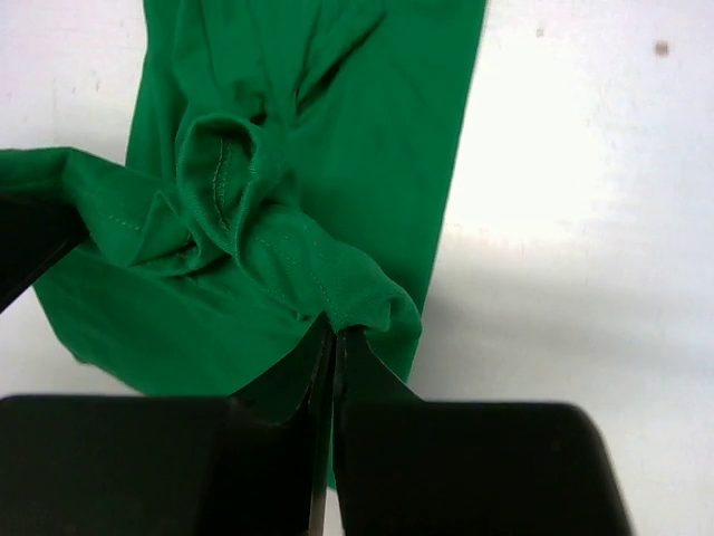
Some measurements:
[INFO] depth at the point at 306,125: 0.237 metres
[INFO] the point at 476,216 observed depth: 0.227 metres
[INFO] the point at 476,216 distance from the point at 691,164: 0.101 metres
[INFO] measured depth of the point at 542,47: 0.213 metres
[INFO] the point at 283,85 depth from viewpoint: 0.233 metres
